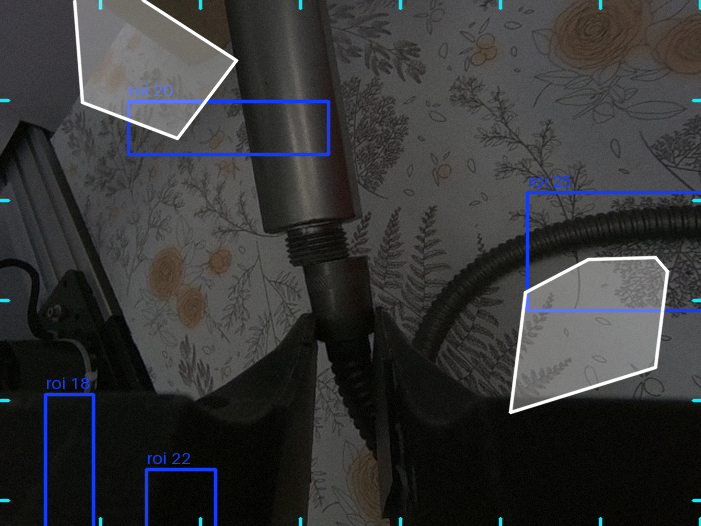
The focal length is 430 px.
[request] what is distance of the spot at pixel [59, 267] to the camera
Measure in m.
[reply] 0.403 m
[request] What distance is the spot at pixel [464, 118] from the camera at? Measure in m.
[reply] 0.222 m
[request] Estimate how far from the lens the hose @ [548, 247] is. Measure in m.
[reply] 0.181 m
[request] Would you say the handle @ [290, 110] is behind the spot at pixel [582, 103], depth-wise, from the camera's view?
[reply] no
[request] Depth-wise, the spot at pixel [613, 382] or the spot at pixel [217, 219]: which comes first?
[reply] the spot at pixel [613, 382]
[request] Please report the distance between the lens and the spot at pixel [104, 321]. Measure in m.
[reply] 0.356 m
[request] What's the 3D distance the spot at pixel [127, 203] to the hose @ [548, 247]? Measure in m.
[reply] 0.330 m
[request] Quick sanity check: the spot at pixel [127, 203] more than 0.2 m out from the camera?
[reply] yes
